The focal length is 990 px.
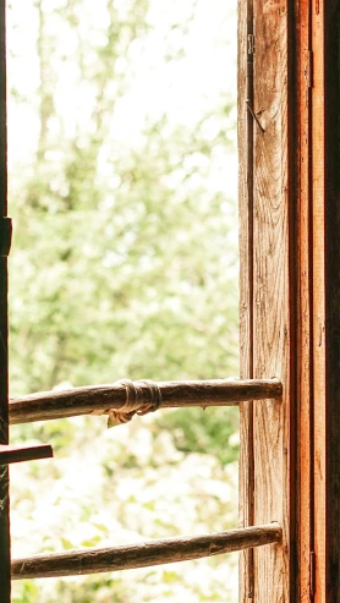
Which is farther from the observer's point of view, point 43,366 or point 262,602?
point 43,366

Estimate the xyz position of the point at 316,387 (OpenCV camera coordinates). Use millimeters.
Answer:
(324, 190, 2174)

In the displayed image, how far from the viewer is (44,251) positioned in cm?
700

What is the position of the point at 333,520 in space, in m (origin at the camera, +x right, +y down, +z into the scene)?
(0.36, 0.48, 2.13)

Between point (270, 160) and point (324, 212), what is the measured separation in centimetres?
27

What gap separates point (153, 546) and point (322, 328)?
61 centimetres

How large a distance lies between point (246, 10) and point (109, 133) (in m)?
4.69

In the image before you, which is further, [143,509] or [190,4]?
[190,4]

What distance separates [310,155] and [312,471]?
0.70 meters

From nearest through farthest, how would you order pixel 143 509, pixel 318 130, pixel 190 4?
pixel 318 130 → pixel 143 509 → pixel 190 4

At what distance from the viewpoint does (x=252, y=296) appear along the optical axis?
2439 millimetres

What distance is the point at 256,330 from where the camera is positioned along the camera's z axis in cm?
241

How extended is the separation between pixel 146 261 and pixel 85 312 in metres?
0.59

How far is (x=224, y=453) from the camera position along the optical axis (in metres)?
6.88

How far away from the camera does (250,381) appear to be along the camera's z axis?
227cm

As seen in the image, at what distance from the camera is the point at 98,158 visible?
23.3ft

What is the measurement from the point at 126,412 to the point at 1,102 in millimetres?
687

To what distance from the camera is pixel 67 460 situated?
627 centimetres

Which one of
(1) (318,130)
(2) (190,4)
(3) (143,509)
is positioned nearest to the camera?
(1) (318,130)

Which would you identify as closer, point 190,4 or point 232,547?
point 232,547

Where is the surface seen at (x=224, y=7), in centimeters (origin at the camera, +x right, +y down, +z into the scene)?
(39, -206, 714)

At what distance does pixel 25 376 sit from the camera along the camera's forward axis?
7.00 metres

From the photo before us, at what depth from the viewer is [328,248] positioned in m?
2.14
